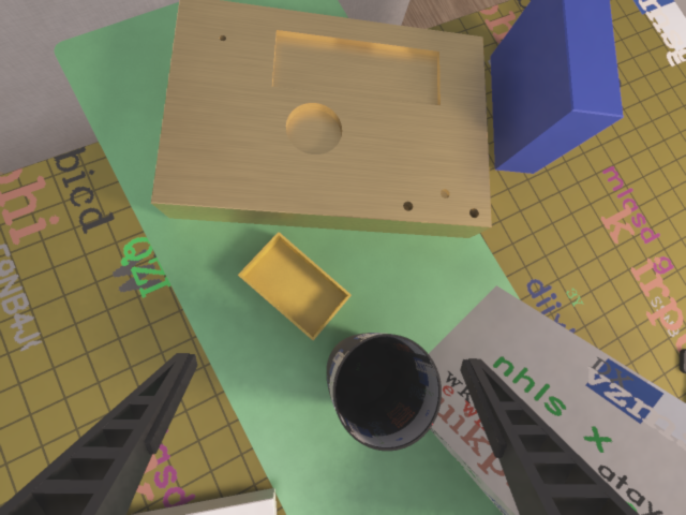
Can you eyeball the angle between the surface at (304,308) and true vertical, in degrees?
90°.

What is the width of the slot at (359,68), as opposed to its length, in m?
0.04 metres.

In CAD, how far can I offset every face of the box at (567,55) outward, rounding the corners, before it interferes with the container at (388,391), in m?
0.16 metres.

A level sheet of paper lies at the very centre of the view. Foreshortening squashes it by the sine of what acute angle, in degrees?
77°.

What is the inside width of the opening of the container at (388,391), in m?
0.05 metres.

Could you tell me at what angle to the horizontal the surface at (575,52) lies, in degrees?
0°.

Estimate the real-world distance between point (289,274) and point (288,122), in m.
0.10 metres.

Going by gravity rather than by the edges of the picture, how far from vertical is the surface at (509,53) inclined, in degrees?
0°.

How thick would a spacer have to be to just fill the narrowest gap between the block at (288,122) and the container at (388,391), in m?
0.07 metres.

